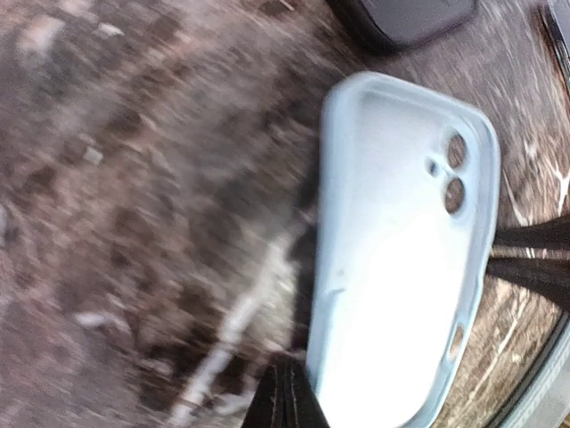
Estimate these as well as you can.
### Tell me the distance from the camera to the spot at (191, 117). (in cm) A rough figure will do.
8

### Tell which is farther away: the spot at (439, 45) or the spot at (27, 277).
spot at (439, 45)

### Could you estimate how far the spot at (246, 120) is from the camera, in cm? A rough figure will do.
8

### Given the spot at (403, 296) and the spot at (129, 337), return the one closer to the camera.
spot at (129, 337)

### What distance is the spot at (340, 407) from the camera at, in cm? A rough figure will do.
10

